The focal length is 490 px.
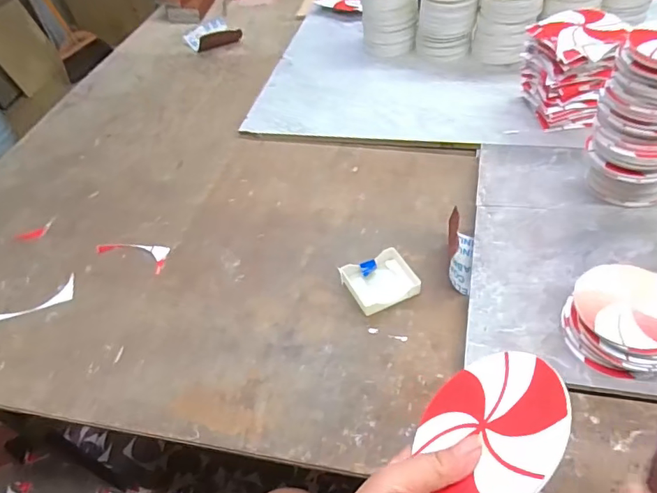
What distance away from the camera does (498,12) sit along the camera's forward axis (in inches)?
32.77

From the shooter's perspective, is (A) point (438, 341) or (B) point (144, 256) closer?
(A) point (438, 341)

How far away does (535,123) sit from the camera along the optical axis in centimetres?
75.3

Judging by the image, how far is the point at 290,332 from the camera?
552 mm

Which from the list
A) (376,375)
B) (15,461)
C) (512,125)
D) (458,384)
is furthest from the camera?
(15,461)

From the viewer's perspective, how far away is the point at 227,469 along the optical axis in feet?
3.632

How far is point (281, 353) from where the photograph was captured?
0.534 meters

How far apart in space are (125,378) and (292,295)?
0.674ft

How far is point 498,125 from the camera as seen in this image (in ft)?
2.495

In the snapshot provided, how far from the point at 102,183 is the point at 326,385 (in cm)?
51.4

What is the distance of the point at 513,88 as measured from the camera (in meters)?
0.822

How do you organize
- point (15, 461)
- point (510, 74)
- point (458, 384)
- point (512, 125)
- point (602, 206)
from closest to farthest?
point (458, 384)
point (602, 206)
point (512, 125)
point (510, 74)
point (15, 461)

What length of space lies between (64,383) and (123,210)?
28.1cm

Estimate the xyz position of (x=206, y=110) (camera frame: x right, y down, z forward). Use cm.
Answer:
(-21.7, -24.1, 92.5)

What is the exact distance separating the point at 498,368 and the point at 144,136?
773mm

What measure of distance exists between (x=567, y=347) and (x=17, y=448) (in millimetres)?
1237

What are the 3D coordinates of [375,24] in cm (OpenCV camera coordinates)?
(9.0, -40.0, 93.3)

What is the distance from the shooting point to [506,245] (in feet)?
1.906

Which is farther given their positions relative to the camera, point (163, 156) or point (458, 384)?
point (163, 156)

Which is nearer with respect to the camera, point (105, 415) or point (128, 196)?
point (105, 415)

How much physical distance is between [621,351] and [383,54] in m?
0.716

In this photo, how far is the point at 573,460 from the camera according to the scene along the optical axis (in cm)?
40.8

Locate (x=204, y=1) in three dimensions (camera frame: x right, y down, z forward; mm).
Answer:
(-278, -553, 1198)
